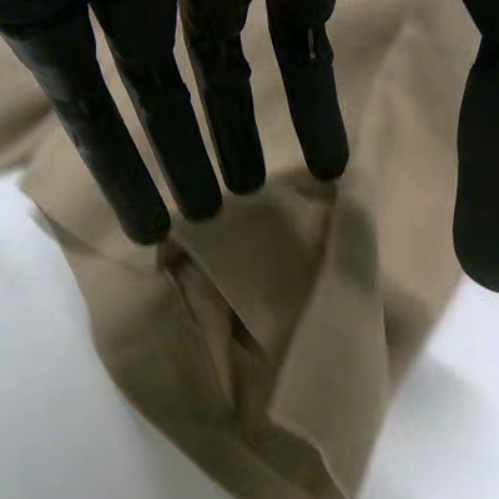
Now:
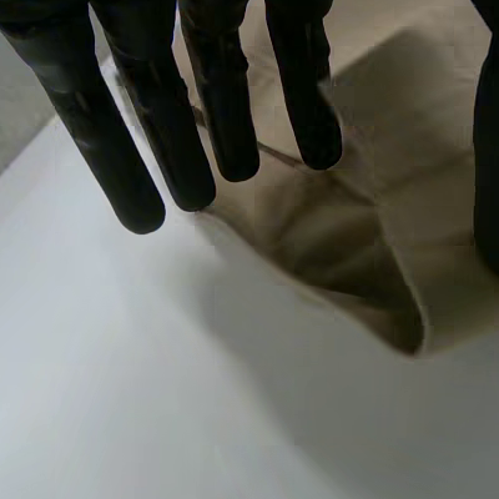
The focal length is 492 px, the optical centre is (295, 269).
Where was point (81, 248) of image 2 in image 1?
out of view
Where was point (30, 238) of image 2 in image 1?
out of view
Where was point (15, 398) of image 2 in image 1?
out of view
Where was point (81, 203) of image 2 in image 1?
out of view
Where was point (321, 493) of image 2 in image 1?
out of view
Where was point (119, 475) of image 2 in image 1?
out of view
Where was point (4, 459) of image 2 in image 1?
out of view
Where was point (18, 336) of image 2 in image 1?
out of view
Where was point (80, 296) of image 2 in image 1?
out of view
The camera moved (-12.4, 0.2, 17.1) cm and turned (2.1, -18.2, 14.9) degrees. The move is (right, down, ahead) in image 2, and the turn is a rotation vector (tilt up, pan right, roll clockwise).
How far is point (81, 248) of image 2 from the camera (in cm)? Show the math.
Match in image 1: out of view, so can't triangulate
Estimated depth ≈ 28.4 cm
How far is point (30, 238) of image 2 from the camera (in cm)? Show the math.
Match in image 1: out of view, so can't triangulate
Estimated depth ≈ 35.0 cm
